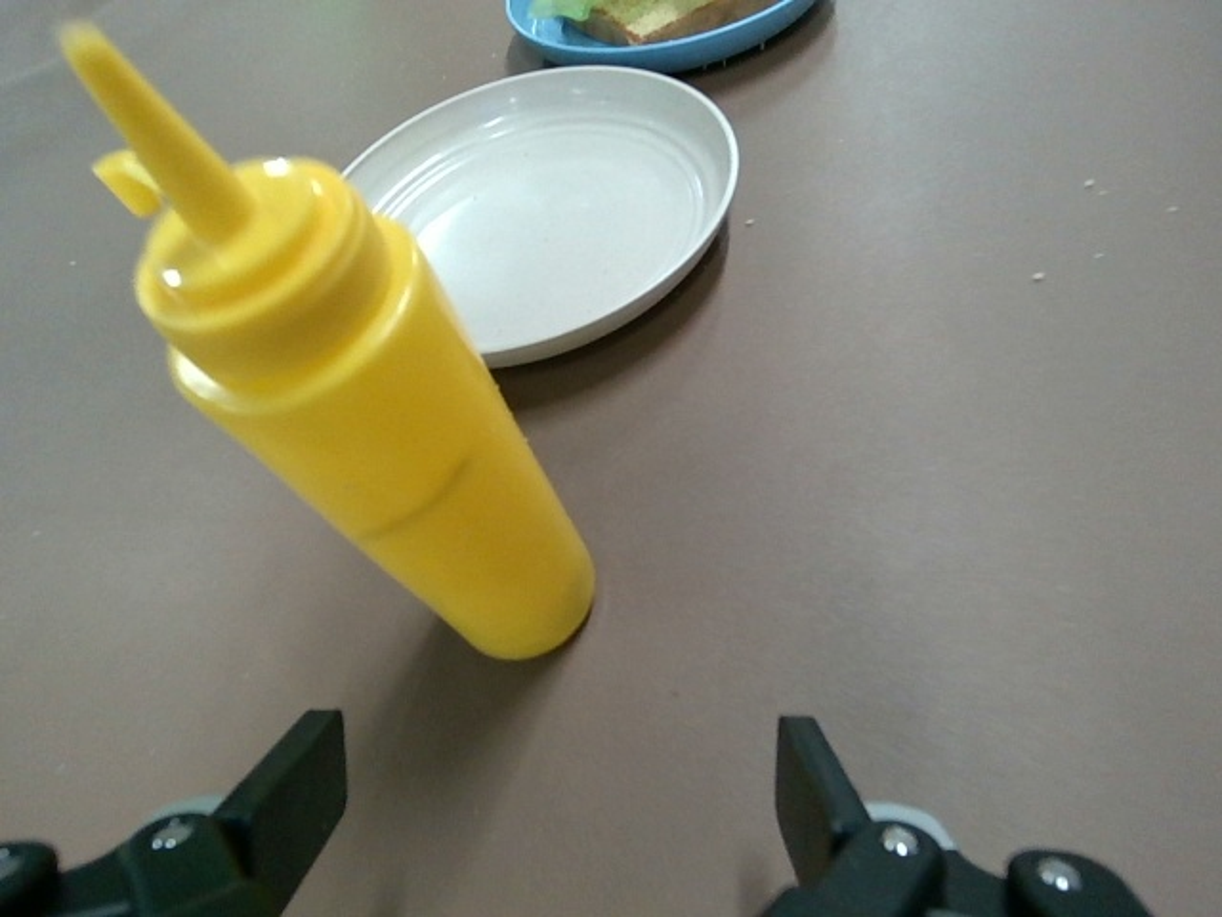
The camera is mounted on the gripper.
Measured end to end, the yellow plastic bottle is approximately 15.4 cm.
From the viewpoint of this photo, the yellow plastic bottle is 10.7 cm away.
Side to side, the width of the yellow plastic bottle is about 4.3 cm.
